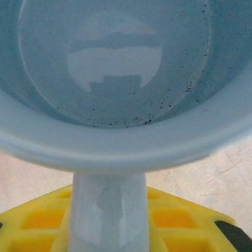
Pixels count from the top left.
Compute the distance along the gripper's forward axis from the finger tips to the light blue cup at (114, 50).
around 3.1cm
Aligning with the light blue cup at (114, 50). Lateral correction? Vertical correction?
0.3cm right; 5.0cm up
